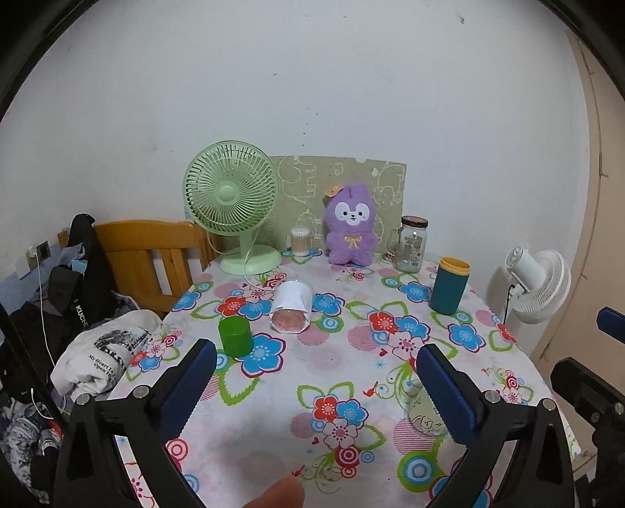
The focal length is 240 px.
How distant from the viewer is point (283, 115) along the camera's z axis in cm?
57.6

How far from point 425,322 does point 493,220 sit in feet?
1.931

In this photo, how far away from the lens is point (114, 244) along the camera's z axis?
27.50 inches

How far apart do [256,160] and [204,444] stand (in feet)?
1.663

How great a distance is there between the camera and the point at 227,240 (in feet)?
2.423

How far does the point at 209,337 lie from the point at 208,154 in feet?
1.226

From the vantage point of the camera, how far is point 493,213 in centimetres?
67.9

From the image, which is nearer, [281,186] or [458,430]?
[458,430]

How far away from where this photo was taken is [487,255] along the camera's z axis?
0.748 metres

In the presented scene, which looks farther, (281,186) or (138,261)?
(138,261)

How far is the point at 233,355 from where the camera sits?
346 mm

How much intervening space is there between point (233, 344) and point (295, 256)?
41.4cm

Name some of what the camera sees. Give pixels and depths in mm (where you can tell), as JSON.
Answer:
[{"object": "wooden chair", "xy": [149, 254], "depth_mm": 741}, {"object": "small green cup", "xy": [235, 336], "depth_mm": 333}, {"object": "green fan", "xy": [231, 195], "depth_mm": 465}, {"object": "purple plush", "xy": [350, 225], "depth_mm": 619}, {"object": "cotton-swab jar", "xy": [300, 241], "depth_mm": 693}, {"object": "white-wrapped clear cup", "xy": [291, 307]}]

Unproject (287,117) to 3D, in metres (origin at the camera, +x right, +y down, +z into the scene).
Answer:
(-0.077, -0.444, 0.578)

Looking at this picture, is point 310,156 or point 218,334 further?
point 310,156

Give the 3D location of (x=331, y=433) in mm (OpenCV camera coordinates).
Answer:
(20, 191, 240)

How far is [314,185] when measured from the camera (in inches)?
26.39

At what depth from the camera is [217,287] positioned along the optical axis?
1.780 ft
